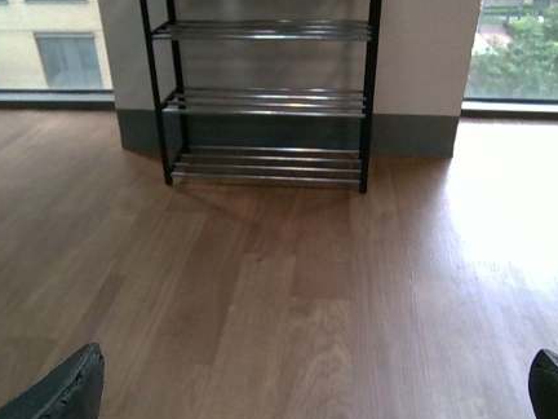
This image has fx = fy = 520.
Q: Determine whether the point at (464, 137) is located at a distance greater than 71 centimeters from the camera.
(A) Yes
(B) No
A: A
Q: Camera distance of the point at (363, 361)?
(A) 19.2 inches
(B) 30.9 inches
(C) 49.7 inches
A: B
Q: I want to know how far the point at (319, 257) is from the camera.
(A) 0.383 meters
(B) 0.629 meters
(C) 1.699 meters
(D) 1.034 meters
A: D
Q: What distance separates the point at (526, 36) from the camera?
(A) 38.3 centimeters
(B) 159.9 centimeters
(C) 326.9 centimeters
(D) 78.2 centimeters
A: B
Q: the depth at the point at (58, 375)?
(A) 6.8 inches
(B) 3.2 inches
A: B
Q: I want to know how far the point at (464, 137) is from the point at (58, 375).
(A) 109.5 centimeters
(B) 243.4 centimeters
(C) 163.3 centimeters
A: C
